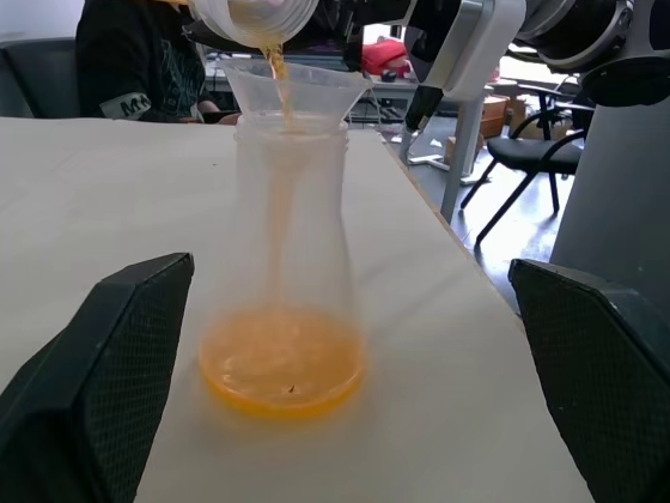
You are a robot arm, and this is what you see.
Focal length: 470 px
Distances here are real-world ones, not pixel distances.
1. What's the straight distance from the spot at (245, 401) over to the spot at (614, 307)? Reply in plain English.
~17.4 centimeters
2. Which is further into the scene, the spot at (576, 18) or the spot at (97, 327)? Reply in plain English.
The spot at (576, 18) is farther.
3. Is it the spot at (141, 402) or the spot at (366, 419) that's closer to the camera? Reply in plain English.
That would be the spot at (141, 402).
4. Tell me the distance from the camera to the spot at (614, 307). Reply in plain English.
Around 7.2 centimeters.
5. Camera-wise, the spot at (422, 197) or the spot at (245, 401), which is closer? Reply in plain English.
The spot at (245, 401), it seems.
6. Please estimate how far the spot at (576, 18) lies from the spot at (422, 197). Reply in plain English.
Estimated: 22.3 centimeters.
